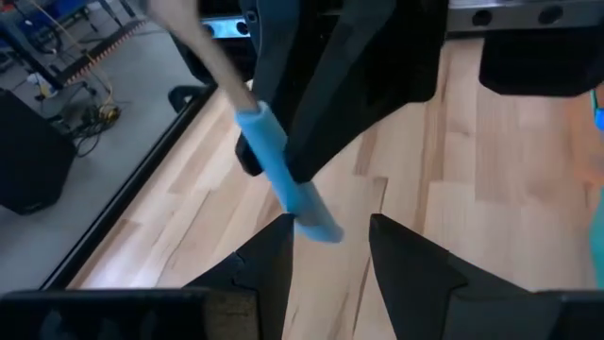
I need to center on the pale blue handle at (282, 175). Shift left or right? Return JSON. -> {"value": "left"}
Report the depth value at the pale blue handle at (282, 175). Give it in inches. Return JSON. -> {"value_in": 3.6}
